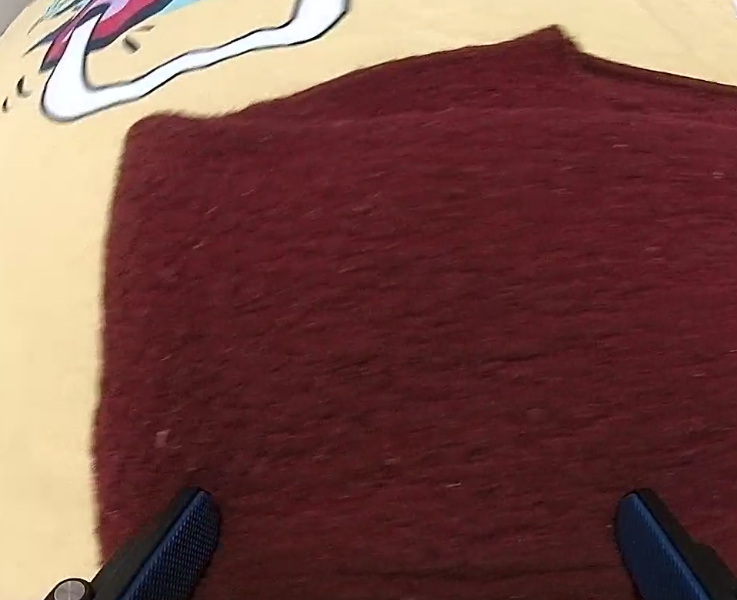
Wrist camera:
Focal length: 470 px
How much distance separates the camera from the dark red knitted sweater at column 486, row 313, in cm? 11.7
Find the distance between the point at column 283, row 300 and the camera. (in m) 0.126
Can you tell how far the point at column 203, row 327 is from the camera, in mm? 126
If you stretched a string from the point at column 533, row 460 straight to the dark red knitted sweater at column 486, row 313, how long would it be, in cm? 3.9
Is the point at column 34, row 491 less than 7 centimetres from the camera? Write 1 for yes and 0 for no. 0
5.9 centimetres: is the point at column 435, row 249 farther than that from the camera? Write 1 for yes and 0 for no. 1
